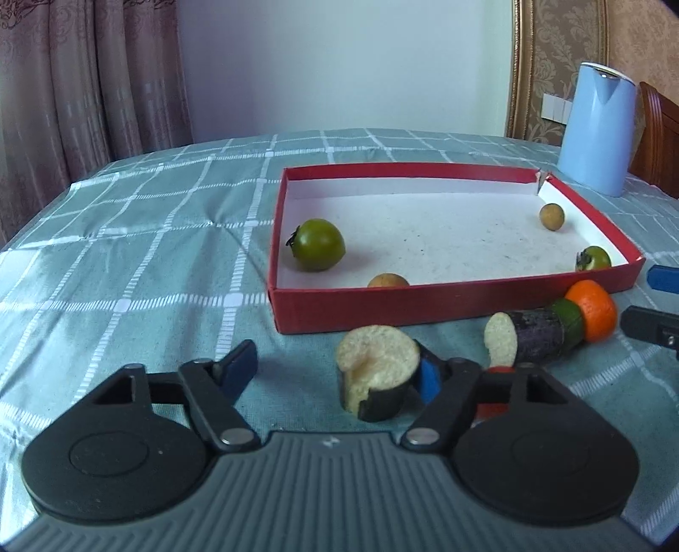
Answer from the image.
pixel (555, 260) to pixel (410, 116) dist (m): 0.964
pixel (312, 335) to pixel (281, 192) dist (m): 0.144
pixel (278, 40) to pixel (289, 15) dist (m): 0.111
pixel (278, 40)/pixel (312, 335) farther from lens: pixel (278, 40)
pixel (234, 157) depth from viewpoint (m): 0.454
